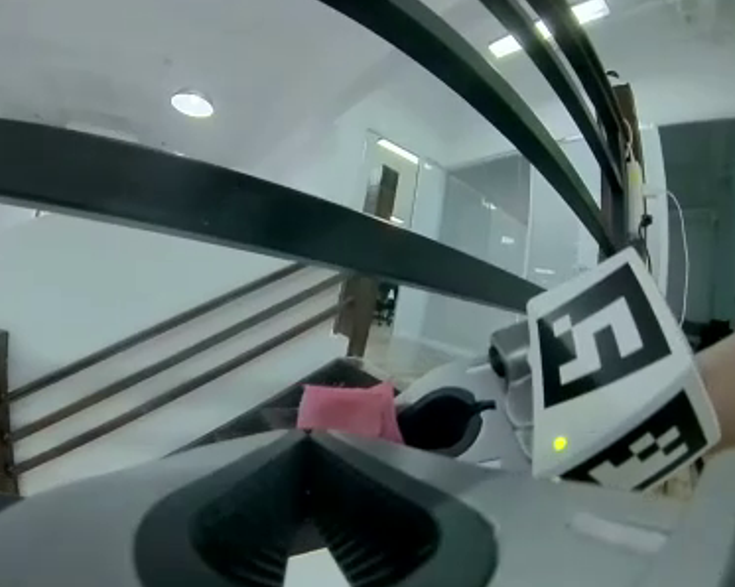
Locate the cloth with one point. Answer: (349, 412)
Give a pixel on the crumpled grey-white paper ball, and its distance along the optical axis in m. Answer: No crumpled grey-white paper ball in view, so I can't say.
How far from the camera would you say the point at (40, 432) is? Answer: Its depth is about 0.810m.
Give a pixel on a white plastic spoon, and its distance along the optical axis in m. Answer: I don't see the white plastic spoon anywhere in the frame.
